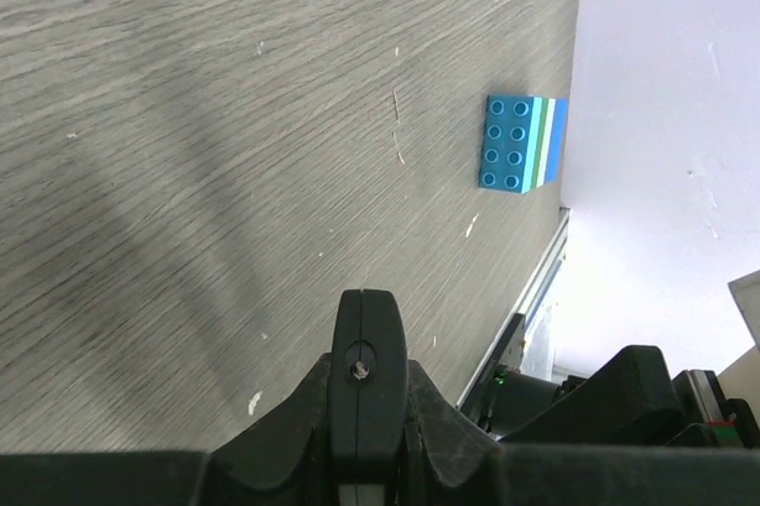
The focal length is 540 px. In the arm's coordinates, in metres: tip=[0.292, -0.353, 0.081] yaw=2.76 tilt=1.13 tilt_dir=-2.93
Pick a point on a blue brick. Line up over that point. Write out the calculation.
Blue brick: pixel (521, 144)
Spot straight below the gripper: (365, 364)
Error right in the picture ≈ 0.260 m
Error up in the picture ≈ 0.045 m
Picture right, in the arm's axes = (cos(yaw), sin(yaw)) = (cos(2.76), sin(2.76)) = (-0.928, 0.372)
Picture up, in the arm's axes = (-sin(yaw), cos(yaw)) = (-0.372, -0.928)
Move = error right · picture right + error up · picture up = 0.260 · (-0.928, 0.372) + 0.045 · (-0.372, -0.928) = (-0.258, 0.055) m
Goal = tip + move = (0.292, -0.353) + (-0.258, 0.055) = (0.034, -0.298) m
Length of the move = √((-0.258)² + 0.055²) = 0.264 m
Lined up to begin with (within 0.02 m)? 0.264 ≥ 0.02, so no
